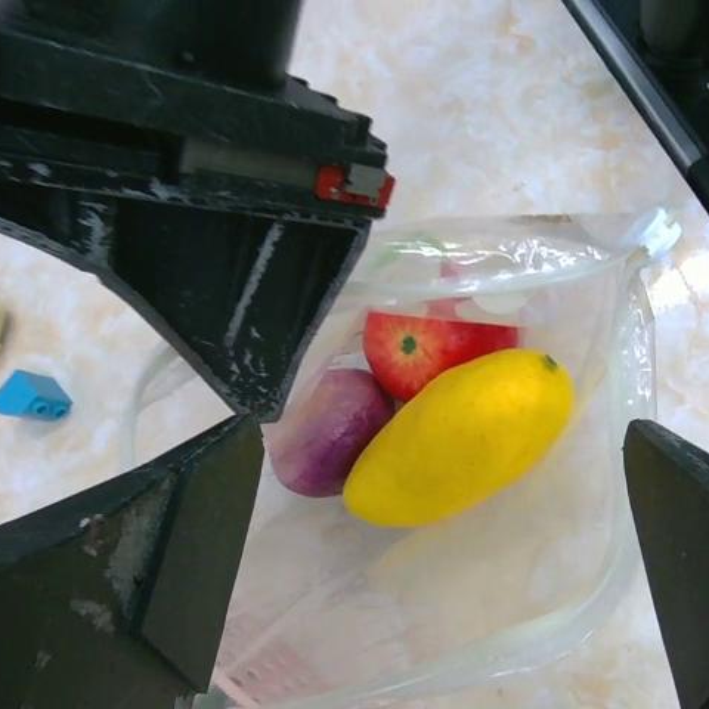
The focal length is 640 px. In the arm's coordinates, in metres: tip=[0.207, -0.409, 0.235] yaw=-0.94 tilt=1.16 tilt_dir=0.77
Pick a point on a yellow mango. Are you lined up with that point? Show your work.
Yellow mango: pixel (461, 437)
Spot straight below the gripper: (531, 479)
Gap right in the picture ≈ -0.023 m
Gap up in the picture ≈ 0.014 m
Picture right, in the arm's axes = (cos(yaw), sin(yaw)) = (cos(-0.94), sin(-0.94)) = (0.590, -0.808)
Picture up, in the arm's axes = (-sin(yaw), cos(yaw)) = (0.808, 0.590)
Move = gap right · picture right + gap up · picture up = -0.023 · (0.590, -0.808) + 0.014 · (0.808, 0.590) = (-0.002, 0.027) m
Target = tip + move = (0.207, -0.409) + (-0.002, 0.027) = (0.205, -0.382) m
Length of the move = √((-0.002)² + 0.027²) = 0.027 m
Lined up (within 0.02 m)? 0.027 ≥ 0.02, so no
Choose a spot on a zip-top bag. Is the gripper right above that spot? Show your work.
Zip-top bag: pixel (494, 584)
Spot straight below the gripper: (531, 479)
Gap right in the picture ≈ -0.039 m
Gap up in the picture ≈ -0.048 m
Picture right, in the arm's axes = (cos(yaw), sin(yaw)) = (cos(-0.94), sin(-0.94)) = (0.590, -0.808)
Picture up, in the arm's axes = (-sin(yaw), cos(yaw)) = (0.808, 0.590)
Move = gap right · picture right + gap up · picture up = -0.039 · (0.590, -0.808) + (-0.048) · (0.808, 0.590) = (-0.062, 0.003) m
Target = tip + move = (0.207, -0.409) + (-0.062, 0.003) = (0.145, -0.406) m
Length of the move = √((-0.062)² + 0.003²) = 0.062 m
Lined up (within 0.02 m)? 0.062 ≥ 0.02, so no
